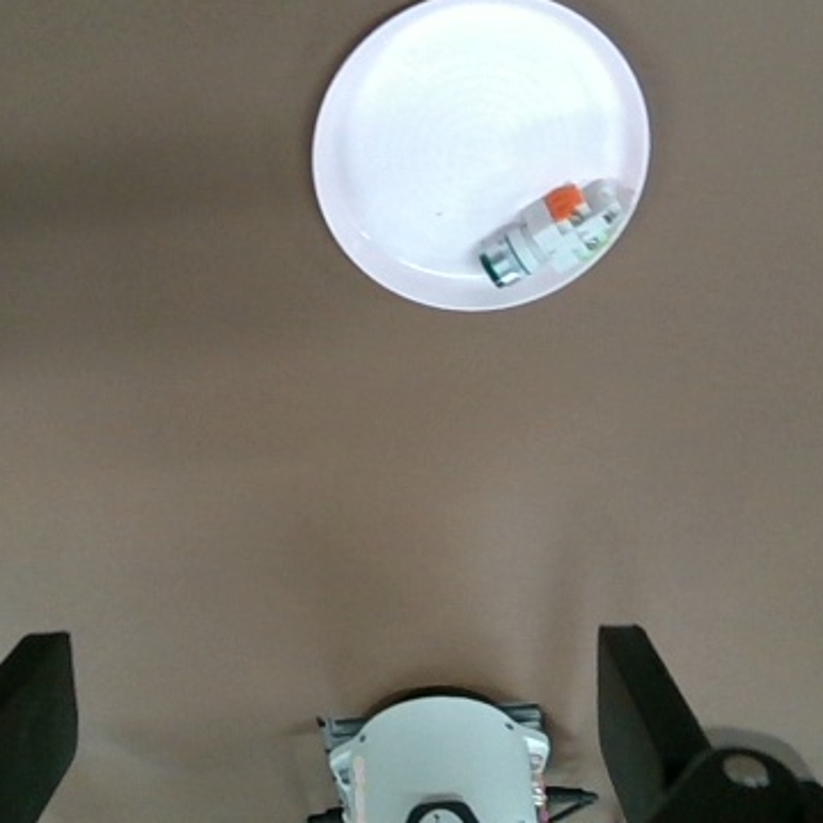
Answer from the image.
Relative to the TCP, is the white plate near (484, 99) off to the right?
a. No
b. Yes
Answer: b
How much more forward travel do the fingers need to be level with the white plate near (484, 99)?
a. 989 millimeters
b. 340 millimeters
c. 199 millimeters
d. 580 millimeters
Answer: b
